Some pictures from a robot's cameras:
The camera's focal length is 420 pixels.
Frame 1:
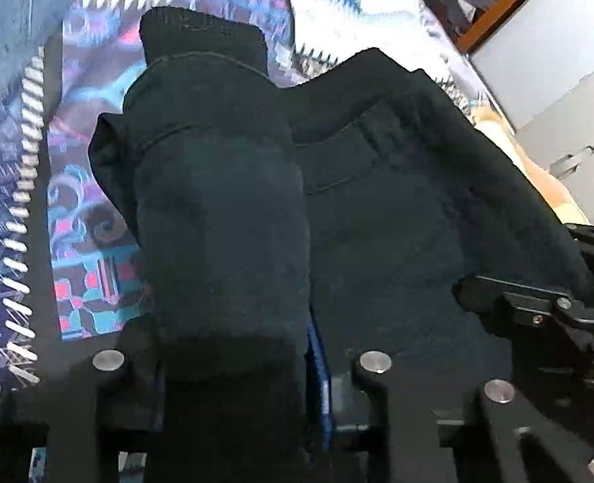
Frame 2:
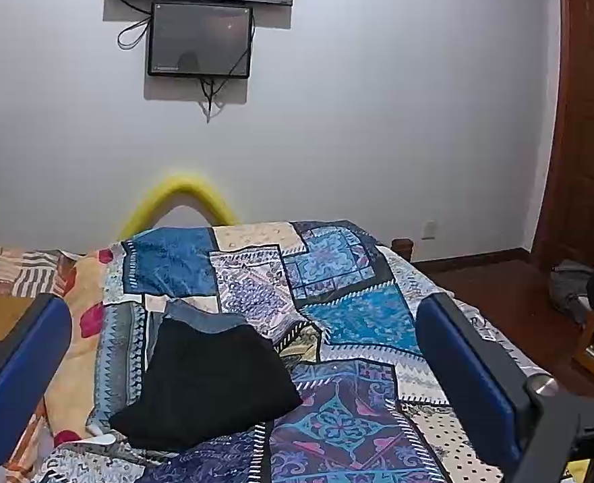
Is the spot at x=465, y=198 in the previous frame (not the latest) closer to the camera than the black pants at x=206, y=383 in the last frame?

yes

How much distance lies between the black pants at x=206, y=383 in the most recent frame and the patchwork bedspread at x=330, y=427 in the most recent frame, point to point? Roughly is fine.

~193mm

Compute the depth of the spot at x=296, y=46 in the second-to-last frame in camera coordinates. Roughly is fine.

~323mm

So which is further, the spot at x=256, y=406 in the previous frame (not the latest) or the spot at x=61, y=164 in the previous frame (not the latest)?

the spot at x=61, y=164 in the previous frame (not the latest)

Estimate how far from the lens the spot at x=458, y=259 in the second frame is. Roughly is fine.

~2333mm

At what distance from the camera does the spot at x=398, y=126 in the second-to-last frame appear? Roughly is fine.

~188mm

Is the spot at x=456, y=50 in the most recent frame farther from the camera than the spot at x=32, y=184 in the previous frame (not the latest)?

yes

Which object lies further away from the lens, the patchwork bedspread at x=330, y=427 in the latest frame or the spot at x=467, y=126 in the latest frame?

the spot at x=467, y=126 in the latest frame

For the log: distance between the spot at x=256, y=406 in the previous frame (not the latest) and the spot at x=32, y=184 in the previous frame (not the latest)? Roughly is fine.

~165mm

